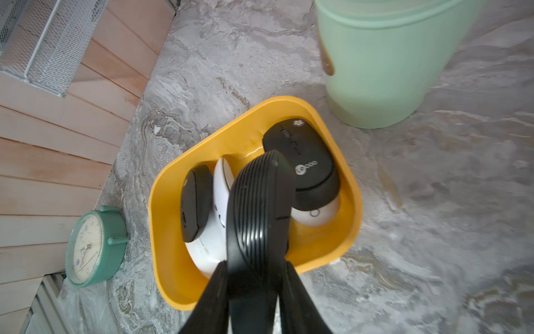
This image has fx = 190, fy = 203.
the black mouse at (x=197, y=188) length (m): 0.090
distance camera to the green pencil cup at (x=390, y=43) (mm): 119
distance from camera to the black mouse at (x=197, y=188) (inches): 9.8
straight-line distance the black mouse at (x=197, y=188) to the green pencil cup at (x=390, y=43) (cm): 23.3
